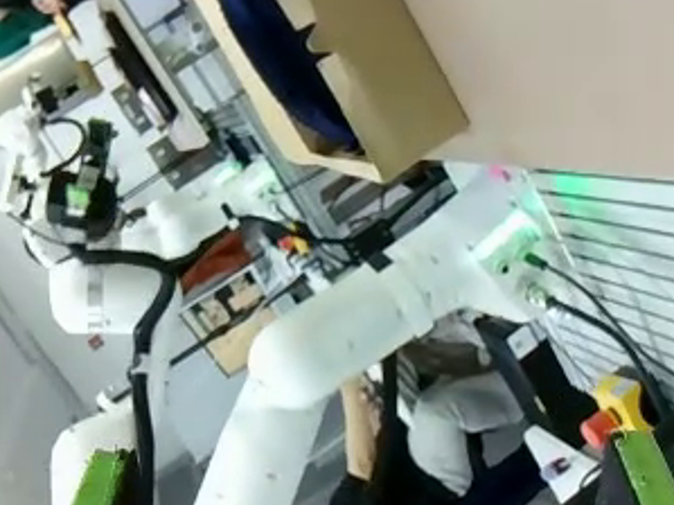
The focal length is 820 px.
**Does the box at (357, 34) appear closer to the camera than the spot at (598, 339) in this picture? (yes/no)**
Yes

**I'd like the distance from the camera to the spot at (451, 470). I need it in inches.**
Approximately 118.4 in

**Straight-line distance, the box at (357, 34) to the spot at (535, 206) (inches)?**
Approximately 17.2 in

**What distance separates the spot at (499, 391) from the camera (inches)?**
Approximately 119.9 in

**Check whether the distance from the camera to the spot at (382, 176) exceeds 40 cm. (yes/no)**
Yes

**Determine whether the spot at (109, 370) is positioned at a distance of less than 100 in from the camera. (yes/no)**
No

